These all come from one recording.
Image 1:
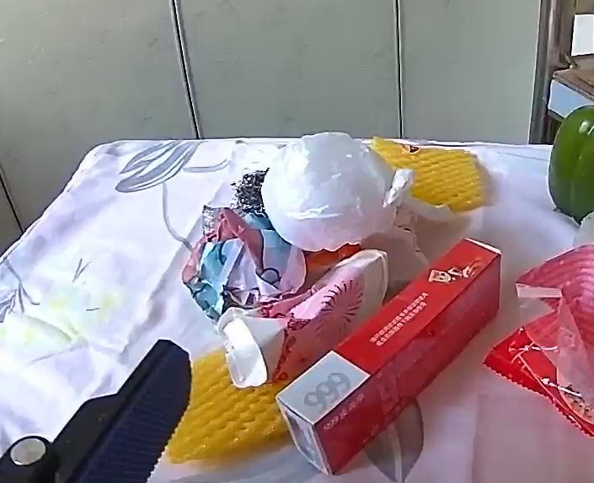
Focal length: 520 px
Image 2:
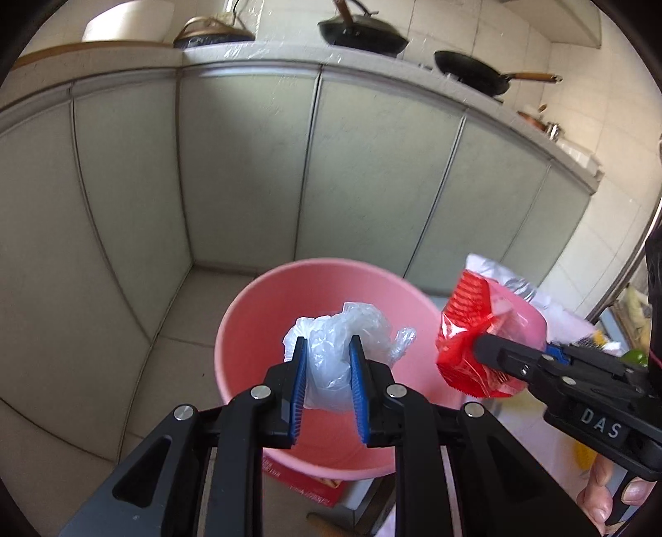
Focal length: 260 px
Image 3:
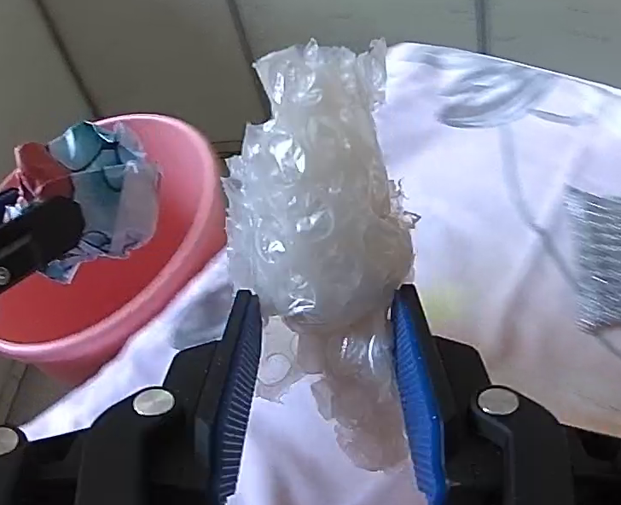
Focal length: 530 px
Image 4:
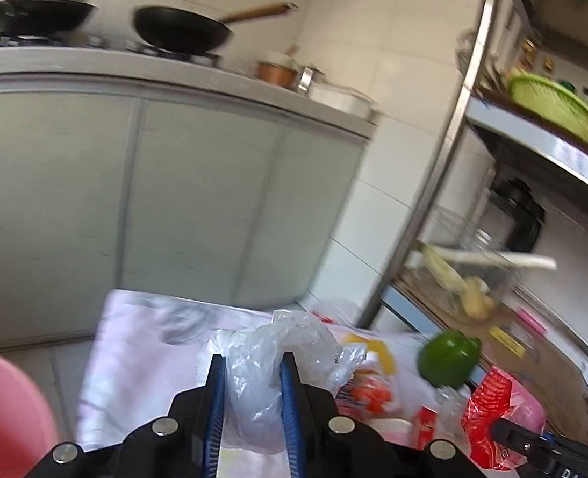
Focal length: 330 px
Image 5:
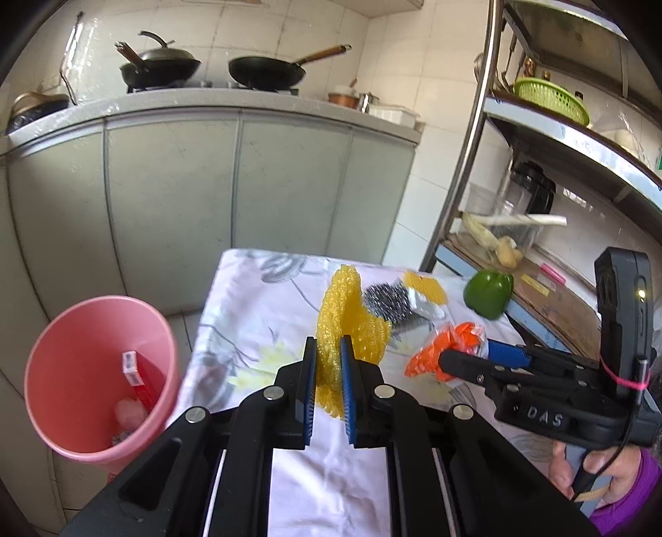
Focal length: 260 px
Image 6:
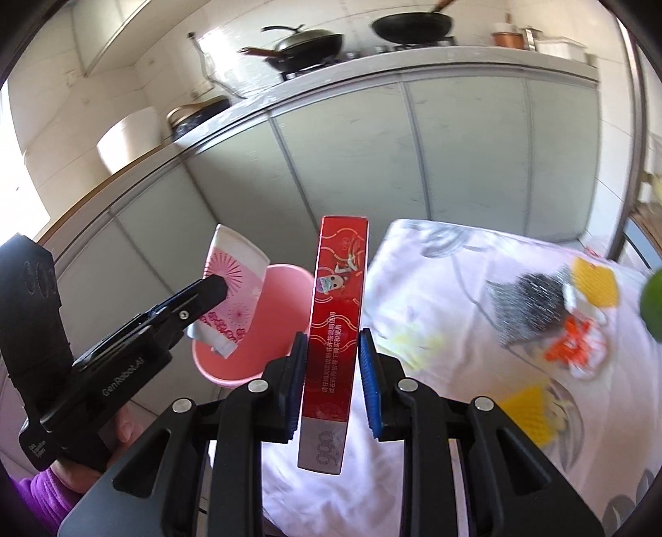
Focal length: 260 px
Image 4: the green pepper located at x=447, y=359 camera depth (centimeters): 40
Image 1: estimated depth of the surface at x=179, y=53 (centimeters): 83
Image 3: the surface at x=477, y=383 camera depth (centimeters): 9
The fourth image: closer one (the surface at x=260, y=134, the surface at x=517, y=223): surface at x=517, y=223
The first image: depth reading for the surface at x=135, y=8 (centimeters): 77
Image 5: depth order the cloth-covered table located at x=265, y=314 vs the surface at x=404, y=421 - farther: cloth-covered table located at x=265, y=314
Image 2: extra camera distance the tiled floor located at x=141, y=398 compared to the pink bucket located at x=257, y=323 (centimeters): 24
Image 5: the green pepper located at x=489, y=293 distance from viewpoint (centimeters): 38
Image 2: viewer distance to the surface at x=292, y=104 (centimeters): 52
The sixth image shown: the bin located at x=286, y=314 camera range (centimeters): 50
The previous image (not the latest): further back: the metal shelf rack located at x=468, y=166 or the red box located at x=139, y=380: metal shelf rack
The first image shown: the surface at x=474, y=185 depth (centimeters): 35
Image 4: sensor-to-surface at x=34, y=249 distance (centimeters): 58
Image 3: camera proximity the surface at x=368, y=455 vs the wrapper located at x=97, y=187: surface at x=368, y=455
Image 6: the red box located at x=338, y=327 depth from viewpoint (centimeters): 12
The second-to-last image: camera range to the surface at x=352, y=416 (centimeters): 7
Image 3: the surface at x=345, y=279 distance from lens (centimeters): 12
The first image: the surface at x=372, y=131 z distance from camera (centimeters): 100
